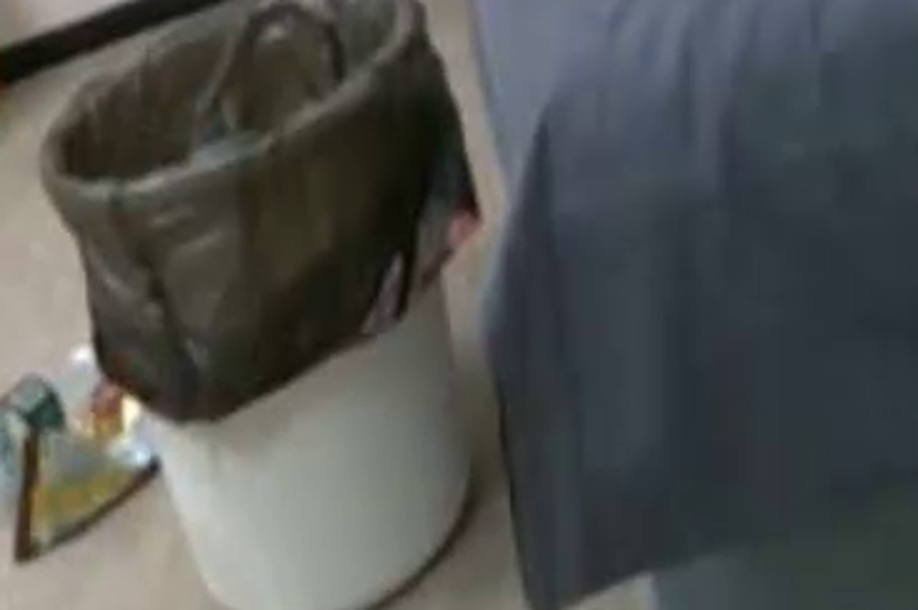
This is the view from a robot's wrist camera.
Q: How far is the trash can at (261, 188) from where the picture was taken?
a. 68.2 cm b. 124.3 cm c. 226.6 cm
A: a
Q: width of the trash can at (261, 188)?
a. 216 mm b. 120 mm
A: a
